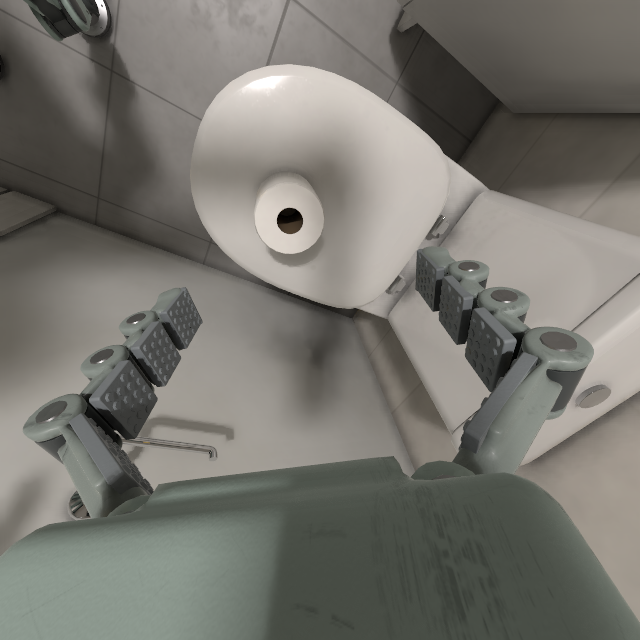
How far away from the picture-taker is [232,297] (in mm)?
948

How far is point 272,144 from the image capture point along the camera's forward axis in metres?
0.452

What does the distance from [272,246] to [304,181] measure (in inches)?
4.45

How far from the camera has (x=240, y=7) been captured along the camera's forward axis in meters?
0.673

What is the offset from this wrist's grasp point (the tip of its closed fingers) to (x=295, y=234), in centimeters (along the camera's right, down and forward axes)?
(-2.9, -11.6, 29.5)

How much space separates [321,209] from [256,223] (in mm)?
99

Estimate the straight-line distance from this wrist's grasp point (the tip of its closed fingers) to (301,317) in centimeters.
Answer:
91.6

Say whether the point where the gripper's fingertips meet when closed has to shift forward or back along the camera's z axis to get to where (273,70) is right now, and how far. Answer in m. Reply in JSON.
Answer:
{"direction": "forward", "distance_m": 0.260}

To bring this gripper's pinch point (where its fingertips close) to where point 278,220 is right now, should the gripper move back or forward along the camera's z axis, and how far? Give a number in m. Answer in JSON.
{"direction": "forward", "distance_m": 0.315}

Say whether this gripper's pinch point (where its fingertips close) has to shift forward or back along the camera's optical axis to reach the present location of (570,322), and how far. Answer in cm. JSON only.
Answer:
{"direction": "forward", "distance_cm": 21.9}

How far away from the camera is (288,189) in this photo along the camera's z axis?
1.325ft

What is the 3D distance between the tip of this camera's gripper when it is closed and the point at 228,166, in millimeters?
414

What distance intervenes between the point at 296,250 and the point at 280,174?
0.122 meters

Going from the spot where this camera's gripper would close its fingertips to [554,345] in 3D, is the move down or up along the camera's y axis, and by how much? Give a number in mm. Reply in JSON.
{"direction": "down", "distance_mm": 24}

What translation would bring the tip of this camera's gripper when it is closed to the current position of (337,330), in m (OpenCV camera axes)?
(0.078, 0.058, 0.968)

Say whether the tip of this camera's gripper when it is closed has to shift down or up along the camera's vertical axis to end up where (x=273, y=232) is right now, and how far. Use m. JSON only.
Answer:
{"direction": "up", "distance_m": 0.117}

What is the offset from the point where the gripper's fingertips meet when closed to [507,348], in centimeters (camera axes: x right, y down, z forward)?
(6.2, 2.5, -6.8)

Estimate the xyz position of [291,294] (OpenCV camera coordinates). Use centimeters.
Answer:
(-11.5, -10.3, 114.9)

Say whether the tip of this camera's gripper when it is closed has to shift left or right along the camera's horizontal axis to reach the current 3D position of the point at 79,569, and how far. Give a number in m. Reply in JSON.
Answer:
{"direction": "left", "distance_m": 0.023}

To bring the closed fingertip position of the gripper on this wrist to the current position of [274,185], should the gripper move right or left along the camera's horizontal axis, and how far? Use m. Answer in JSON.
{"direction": "left", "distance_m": 0.055}
